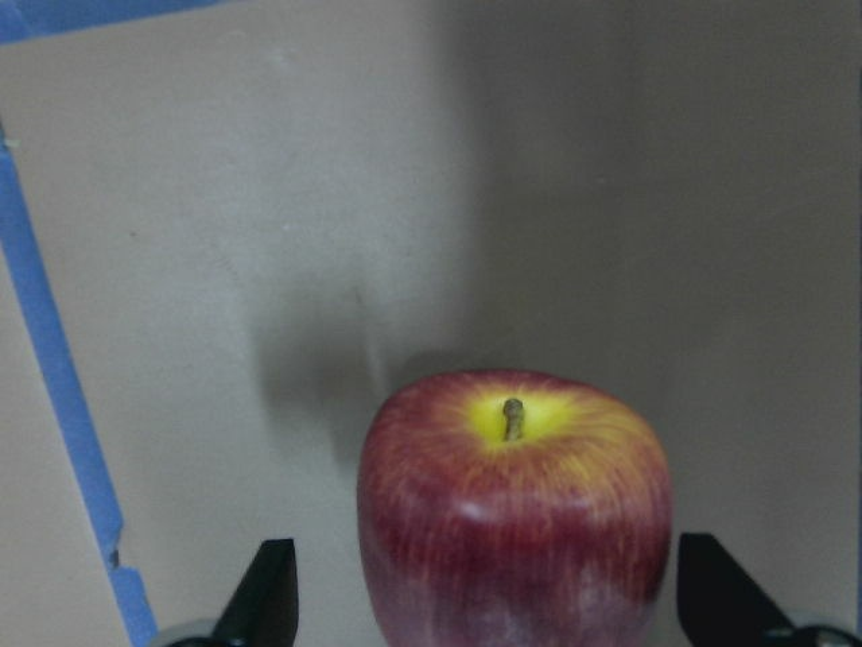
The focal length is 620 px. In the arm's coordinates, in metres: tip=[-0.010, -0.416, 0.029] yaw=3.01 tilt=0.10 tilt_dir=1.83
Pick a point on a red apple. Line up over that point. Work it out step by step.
Red apple: at (513, 492)
Going straight down, the gripper lands at: (470, 485)
Gap right in the image ≈ 0.003 m
Gap up in the image ≈ 0.032 m
Image right, in the arm's axes = (cos(yaw), sin(yaw)) = (cos(3.01), sin(3.01)) = (-0.991, 0.131)
Image up, in the arm's axes = (-sin(yaw), cos(yaw)) = (-0.131, -0.991)
Move = gap right × image right + gap up × image up = 0.003 × (-0.991, 0.131) + 0.032 × (-0.131, -0.991) = (-0.007, -0.031) m
Goal = tip + move = (-0.010, -0.416) + (-0.007, -0.031) = (-0.017, -0.447) m
Length of the move = √((-0.007)² + (-0.031)²) = 0.032 m
Lined up to begin with (within 0.02 m)? 0.032 ≥ 0.02, so no
